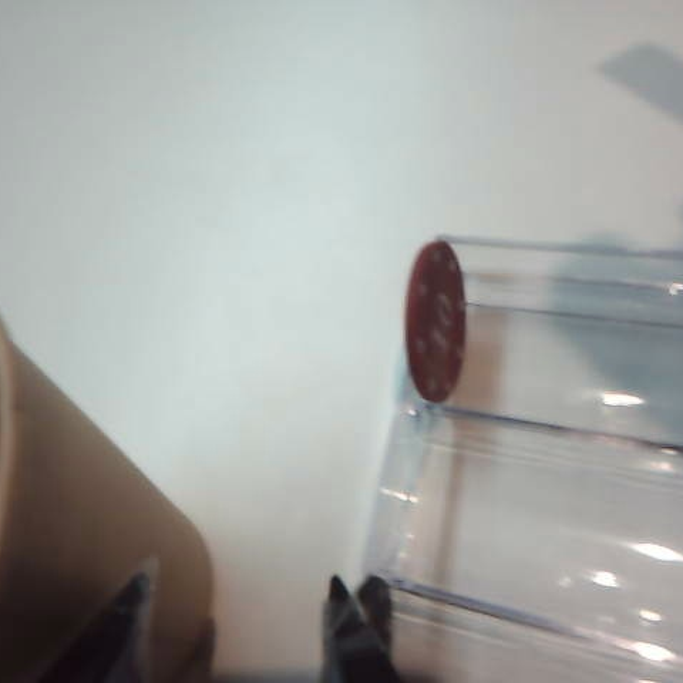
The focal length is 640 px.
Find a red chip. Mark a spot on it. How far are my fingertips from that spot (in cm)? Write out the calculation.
Where the fingertips would meet: at (235, 602), depth ≈ 9.5 cm
Red chip: at (436, 302), depth ≈ 15.0 cm
Forward = object depth - fingertip depth = 15.0 - 9.5 = 5.5 cm
Right of the fingertips ≈ 4.1 cm
Down from the fingertips ≈ -4.7 cm
Distance = √(forward² + right² + down²) = √(5.5² + 4.1² + (-4.7)²) = 8.3 cm
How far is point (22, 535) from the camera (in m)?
0.081
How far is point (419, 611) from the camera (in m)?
0.146
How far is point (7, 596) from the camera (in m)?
0.079
